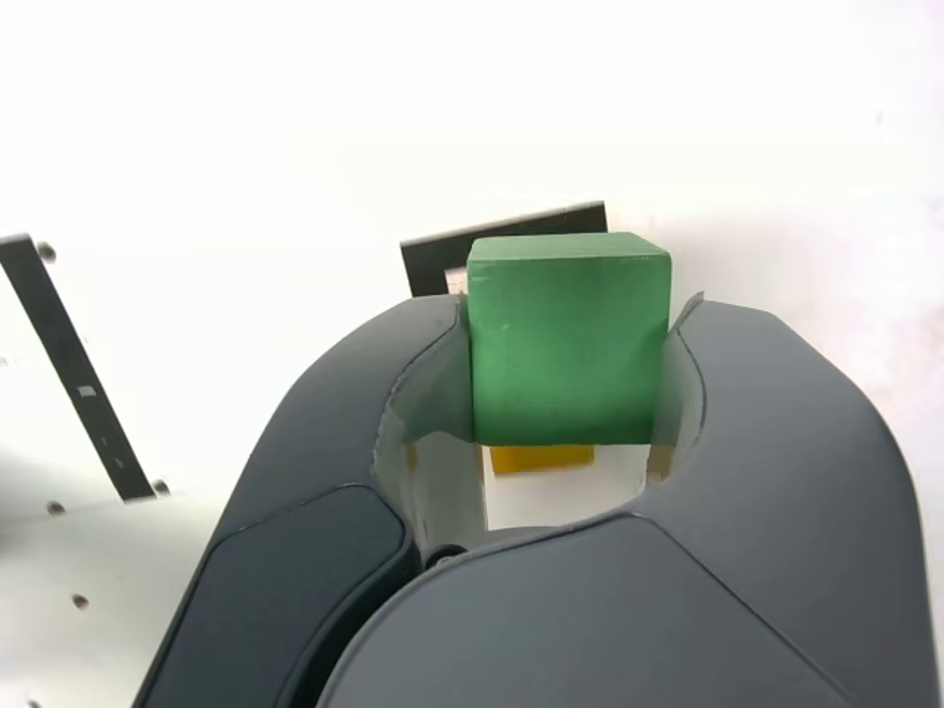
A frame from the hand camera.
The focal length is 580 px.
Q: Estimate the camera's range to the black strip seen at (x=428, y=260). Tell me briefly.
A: Looks like 10.9 inches.
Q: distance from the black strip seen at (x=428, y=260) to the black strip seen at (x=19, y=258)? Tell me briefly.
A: Roughly 7.8 inches.
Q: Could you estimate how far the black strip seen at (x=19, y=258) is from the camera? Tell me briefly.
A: 10.8 inches or so.
